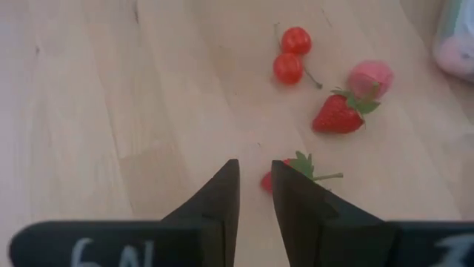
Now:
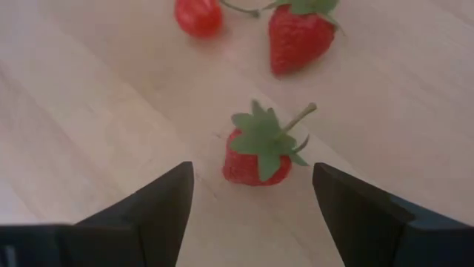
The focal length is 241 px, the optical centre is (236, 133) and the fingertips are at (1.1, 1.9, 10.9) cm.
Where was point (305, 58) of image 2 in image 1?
[337, 130]
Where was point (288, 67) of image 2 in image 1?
[324, 128]
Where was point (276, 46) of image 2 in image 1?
[325, 114]
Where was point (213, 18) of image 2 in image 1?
[296, 77]
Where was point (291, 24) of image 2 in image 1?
[340, 108]
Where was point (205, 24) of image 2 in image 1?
[290, 77]
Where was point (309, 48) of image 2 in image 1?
[343, 126]
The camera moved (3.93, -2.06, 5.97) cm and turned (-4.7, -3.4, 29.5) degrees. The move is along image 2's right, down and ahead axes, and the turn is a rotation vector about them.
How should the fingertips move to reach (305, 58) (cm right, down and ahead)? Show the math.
In image 1: (337, 130)
Lens distortion: small
Without the rotation = (337, 130) rotated by (4.7, 3.4, -29.5) degrees = (335, 56)
Parallax in x = 335 - 305 = 30 px
Pixels from centre = 335 - 236 = 99 px
Depth = (focal length · move right - pixels from centre · move ahead) / parallax = (241 · 3.93 - 99 · 5.97) / 30 = (947.13 - 591.03) / 30 = 356.1 / 30 = 11.9 cm
Right of the camera = (x - centre x) · depth / focal length = (305 - 236) · 11.9 / 241 = 3.4 cm
Down from the camera = (y - centre y) · depth / focal length = (58 - 133) · 11.9 / 241 = -3.7 cm
From the fingertips = (right, down, depth) - fingertips = (3.4, -3.7, 11.9) - (1.1, 1.9, 10.9) = (2.3, -5.6, 1.0) cm
Between the fingers? no
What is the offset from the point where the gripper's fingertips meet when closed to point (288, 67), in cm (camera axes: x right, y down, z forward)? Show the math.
In image 1: (324, 128)
Lens distortion: small
Without the rotation = (324, 128) rotated by (4.7, 3.4, -29.5) degrees = (322, 61)
Parallax in x = 322 - 288 = 34 px
Pixels from centre = 322 - 236 = 86 px
Depth = (focal length · move right - pixels from centre · move ahead) / parallax = (241 · 3.93 - 86 · 5.97) / 34 = (947.13 - 513.42) / 34 = 433.71 / 34 = 12.8 cm
Right of the camera = (x - centre x) · depth / focal length = (288 - 236) · 12.8 / 241 = 2.8 cm
Down from the camera = (y - centre y) · depth / focal length = (67 - 133) · 12.8 / 241 = -3.5 cm
From the fingertips = (right, down, depth) - fingertips = (2.8, -3.5, 12.8) - (1.1, 1.9, 10.9) = (1.7, -5.4, 1.9) cm
Between the fingers? no
